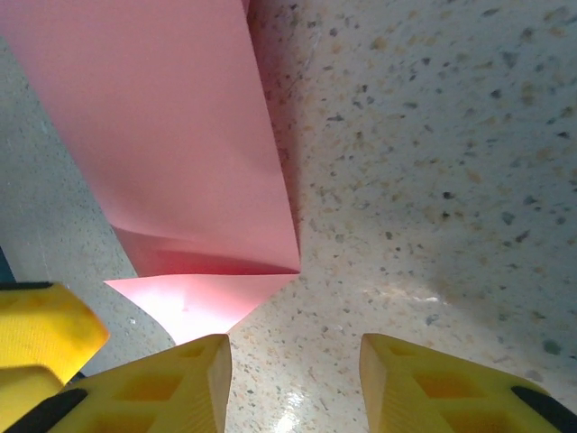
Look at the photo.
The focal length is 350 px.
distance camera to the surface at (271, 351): 16.4 cm
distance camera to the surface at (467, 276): 9.3 cm
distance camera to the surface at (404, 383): 6.5 cm
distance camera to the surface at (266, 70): 11.5 cm
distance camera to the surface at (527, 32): 6.9 cm
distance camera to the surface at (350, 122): 10.1 cm
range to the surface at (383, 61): 8.9 cm
